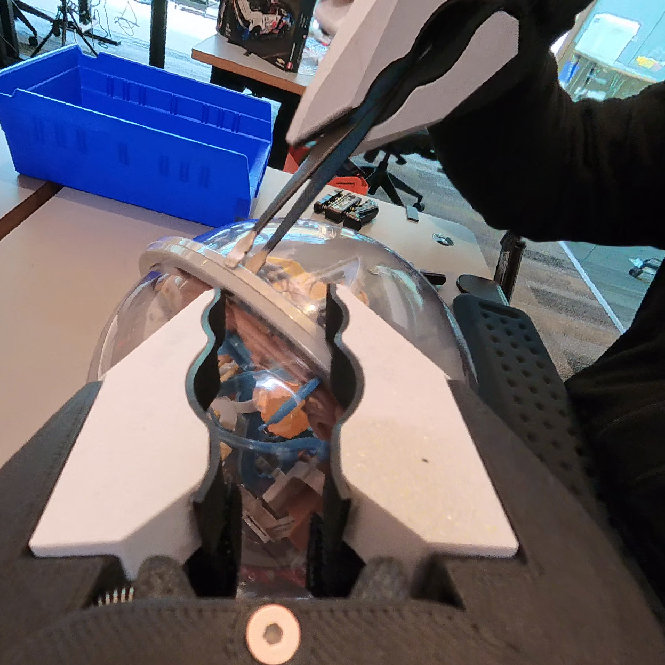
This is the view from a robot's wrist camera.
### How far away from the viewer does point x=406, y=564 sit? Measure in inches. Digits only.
2.5

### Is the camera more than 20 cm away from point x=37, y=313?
Yes

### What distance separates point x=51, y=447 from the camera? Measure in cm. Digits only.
7.1

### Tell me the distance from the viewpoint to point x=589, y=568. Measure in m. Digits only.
0.064

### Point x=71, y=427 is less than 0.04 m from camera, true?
No

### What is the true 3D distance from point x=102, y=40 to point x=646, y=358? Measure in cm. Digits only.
427.2

